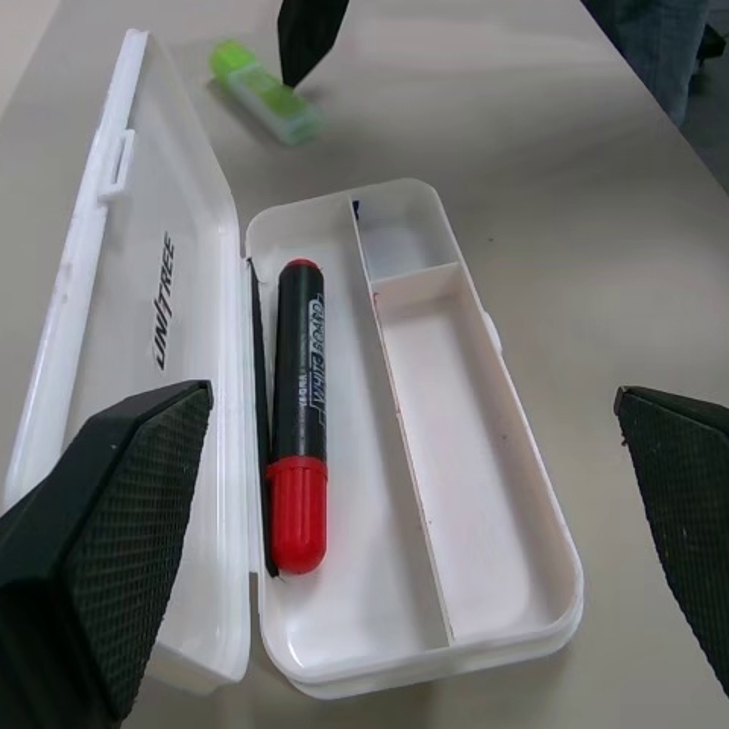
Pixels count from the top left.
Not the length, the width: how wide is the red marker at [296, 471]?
1.4 cm
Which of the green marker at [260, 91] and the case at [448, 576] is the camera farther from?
The green marker
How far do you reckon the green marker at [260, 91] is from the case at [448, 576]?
24.4 cm
